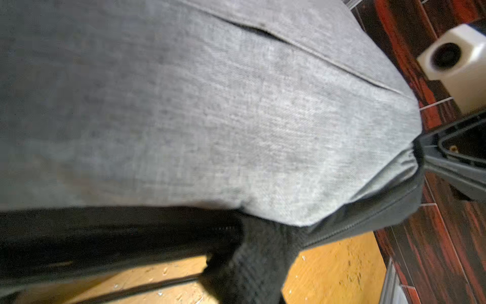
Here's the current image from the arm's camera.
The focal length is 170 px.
the black strap near (250, 262) horizontal offset from tool tip: right by 0.002m
